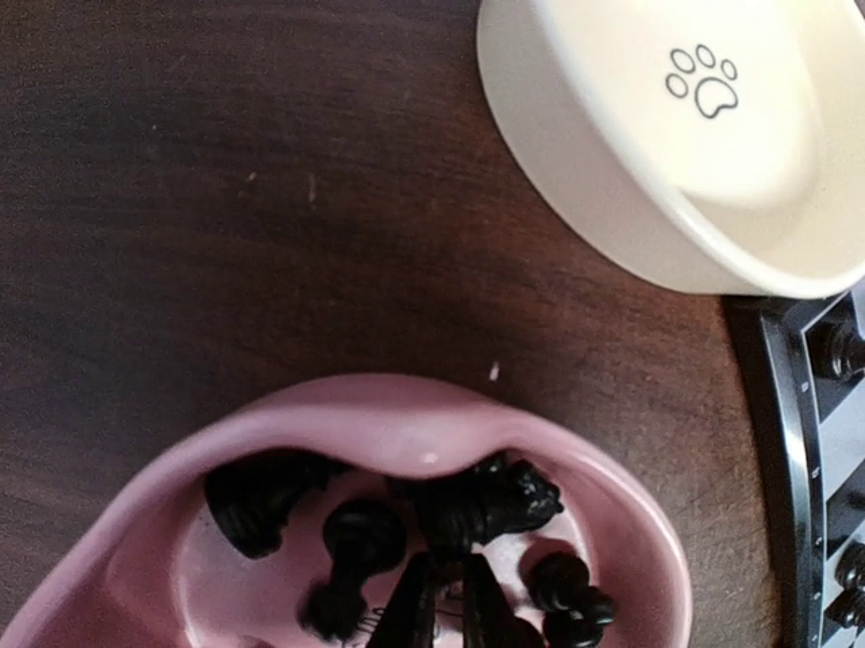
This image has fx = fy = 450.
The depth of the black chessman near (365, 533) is 86 mm.
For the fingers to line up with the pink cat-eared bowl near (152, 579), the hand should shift 65 mm left.
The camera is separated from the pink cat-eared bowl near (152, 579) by 76 mm.
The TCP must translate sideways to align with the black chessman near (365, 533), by 17 mm left.
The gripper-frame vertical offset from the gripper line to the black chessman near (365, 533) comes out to 14 mm up.
